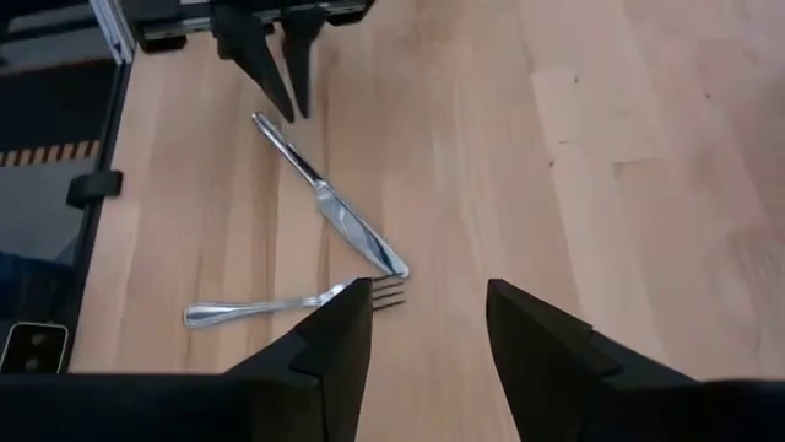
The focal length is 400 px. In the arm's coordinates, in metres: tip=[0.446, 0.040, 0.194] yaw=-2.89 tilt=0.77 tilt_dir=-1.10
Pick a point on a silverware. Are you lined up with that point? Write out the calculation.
Silverware: pixel (363, 238)
Going straight down, the gripper lands at: (466, 347)
Offset right in the image ≈ -0.077 m
Offset up in the image ≈ 0.087 m
Image right, in the arm's axes = (cos(yaw), sin(yaw)) = (cos(-2.89), sin(-2.89)) = (-0.969, -0.249)
Image up, in the arm's axes = (-sin(yaw), cos(yaw)) = (0.249, -0.969)
Move = offset right × image right + offset up × image up = -0.077 × (-0.969, -0.249) + 0.087 × (0.249, -0.969) = (0.096, -0.065) m
Goal = tip + move = (0.446, 0.040) + (0.096, -0.065) = (0.542, -0.025) m
Distance to move = √(0.096² + (-0.065)²) = 0.116 m
Lined up (within 0.02 m)? 0.116 ≥ 0.02, so no
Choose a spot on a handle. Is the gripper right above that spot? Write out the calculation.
Handle: pixel (263, 122)
Going straight down, the gripper lands at: (466, 347)
Offset right in the image ≈ -0.181 m
Offset up in the image ≈ 0.213 m
Image right, in the arm's axes = (cos(yaw), sin(yaw)) = (cos(-2.89), sin(-2.89)) = (-0.969, -0.249)
Image up, in the arm's axes = (-sin(yaw), cos(yaw)) = (0.249, -0.969)
Move = offset right × image right + offset up × image up = -0.181 × (-0.969, -0.249) + 0.213 × (0.249, -0.969) = (0.228, -0.161) m
Goal = tip + move = (0.446, 0.040) + (0.228, -0.161) = (0.674, -0.121) m
Distance to move = √(0.228² + (-0.161)²) = 0.279 m
Lined up (within 0.02 m)? 0.279 ≥ 0.02, so no
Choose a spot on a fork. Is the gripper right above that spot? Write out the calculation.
Fork: pixel (205, 314)
Going straight down, the gripper lands at: (466, 347)
Offset right in the image ≈ -0.211 m
Offset up in the image ≈ 0.028 m
Image right, in the arm's axes = (cos(yaw), sin(yaw)) = (cos(-2.89), sin(-2.89)) = (-0.969, -0.249)
Image up, in the arm's axes = (-sin(yaw), cos(yaw)) = (0.249, -0.969)
Move = offset right × image right + offset up × image up = -0.211 × (-0.969, -0.249) + 0.028 × (0.249, -0.969) = (0.211, 0.025) m
Goal = tip + move = (0.446, 0.040) + (0.211, 0.025) = (0.657, 0.065) m
Distance to move = √(0.211² + 0.025²) = 0.212 m
Lined up (within 0.02 m)? 0.212 ≥ 0.02, so no
